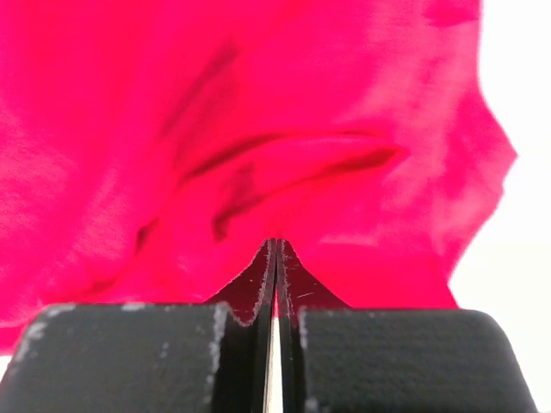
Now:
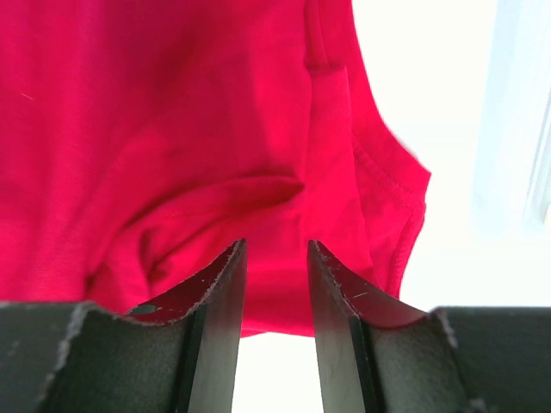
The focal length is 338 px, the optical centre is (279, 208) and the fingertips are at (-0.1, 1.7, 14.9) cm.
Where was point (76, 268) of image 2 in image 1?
[134, 218]
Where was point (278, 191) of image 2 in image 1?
[374, 154]
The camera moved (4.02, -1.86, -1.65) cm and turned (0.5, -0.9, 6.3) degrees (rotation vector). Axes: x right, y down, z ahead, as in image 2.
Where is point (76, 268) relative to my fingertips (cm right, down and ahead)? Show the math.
Match in image 1: (134, 218)
Lens distortion: small
With the camera's turn undone = (134, 218) rotated by (-0.5, 0.9, -6.3) degrees = (142, 236)
Parallax in x = 142 − 76 = 66 px
Pixels from centre = 142 − 279 = -137 px
Depth = (focal length × move right − pixels from centre × move ahead) / parallax = (338 × 4.02 − (-137) × (-1.65)) / 66 = (1358.76 − 226.05) / 66 = 1132.71 / 66 = 17.2 cm
Right of the camera = (x − centre x) × depth / focal length = (76 − 279) × 17.2 / 338 = -10.3 cm
Down from the camera = (y − centre y) × depth / focal length = (268 − 208) × 17.2 / 338 = 3.1 cm
From the fingertips = (right, down, depth) − fingertips = (-10.3, 3.1, 17.2) − (-0.1, 1.7, 14.9) = (-10.2, 1.4, 2.3) cm
Between the fingers? no
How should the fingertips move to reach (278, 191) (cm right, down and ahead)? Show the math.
Match in image 1: (374, 154)
Lens distortion: small
With the camera's turn undone = (374, 154) rotated by (-0.5, 0.9, -6.3) degrees = (373, 146)
Parallax in x = 373 − 278 = 95 px
Pixels from centre = 373 − 279 = 94 px
Depth = (focal length × move right − pixels from centre × move ahead) / parallax = (338 × 4.02 − 94 × (-1.65)) / 95 = (1358.76 − (-155.1)) / 95 = 1513.86 / 95 = 15.9 cm
Right of the camera = (x − centre x) × depth / focal length = (278 − 279) × 15.9 / 338 = 0.0 cm
Down from the camera = (y − centre y) × depth / focal length = (191 − 208) × 15.9 / 338 = -0.8 cm
From the fingertips = (right, down, depth) − fingertips = (0.0, -0.8, 15.9) − (-0.1, 1.7, 14.9) = (0.1, -2.5, 1.0) cm
Between the fingers? no
